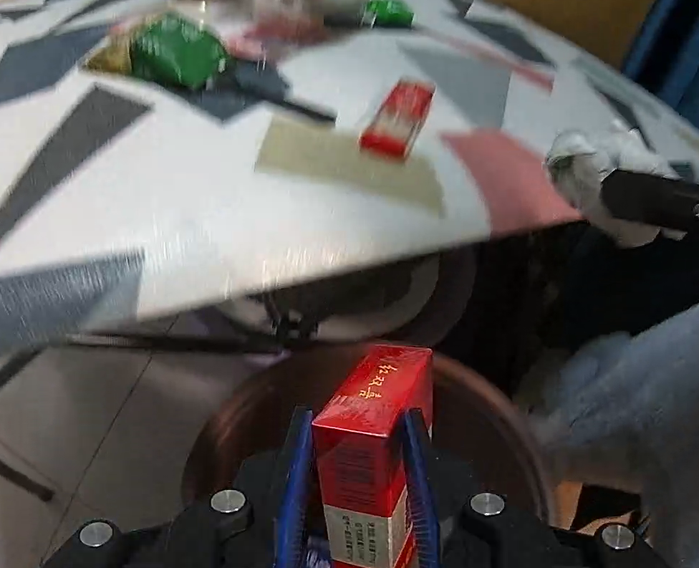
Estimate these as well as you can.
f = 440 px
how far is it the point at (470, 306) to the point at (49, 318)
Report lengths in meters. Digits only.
0.644
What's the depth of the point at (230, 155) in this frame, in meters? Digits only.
0.188
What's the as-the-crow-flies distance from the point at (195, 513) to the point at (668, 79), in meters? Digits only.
0.845
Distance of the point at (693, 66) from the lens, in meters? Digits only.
0.467
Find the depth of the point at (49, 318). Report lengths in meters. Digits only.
0.128
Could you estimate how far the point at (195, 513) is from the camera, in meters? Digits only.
0.071
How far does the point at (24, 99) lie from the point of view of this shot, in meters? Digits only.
0.203
